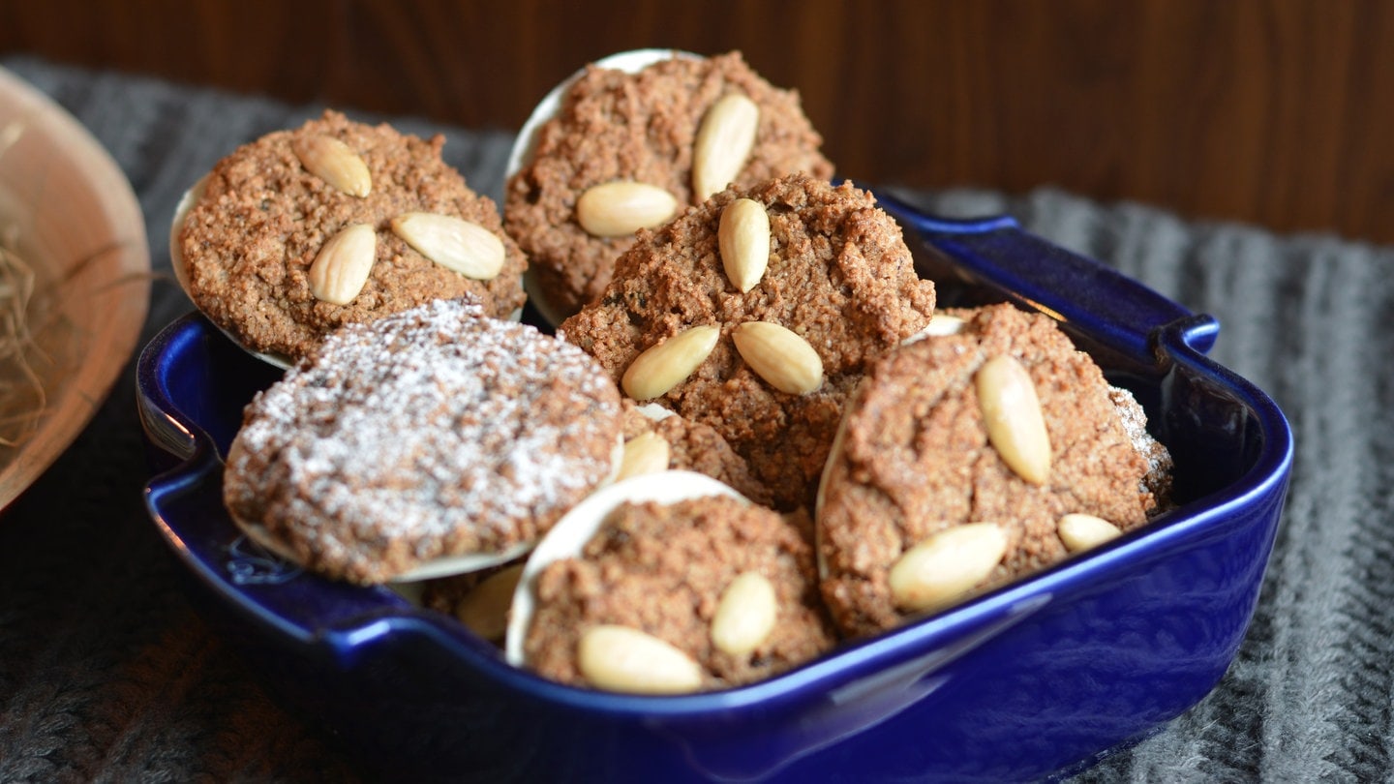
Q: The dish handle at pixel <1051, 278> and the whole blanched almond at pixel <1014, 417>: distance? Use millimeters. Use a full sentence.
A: The segment joining the dish handle at pixel <1051, 278> and the whole blanched almond at pixel <1014, 417> has a length of 91 millimeters.
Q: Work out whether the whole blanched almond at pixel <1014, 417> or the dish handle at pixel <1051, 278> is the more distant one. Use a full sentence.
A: Between the whole blanched almond at pixel <1014, 417> and the dish handle at pixel <1051, 278>, the one lying at greater depth is the dish handle.
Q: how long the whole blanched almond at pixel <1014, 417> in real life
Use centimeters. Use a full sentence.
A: The physical length of the whole blanched almond at pixel <1014, 417> comes to roughly 2.1 centimeters.
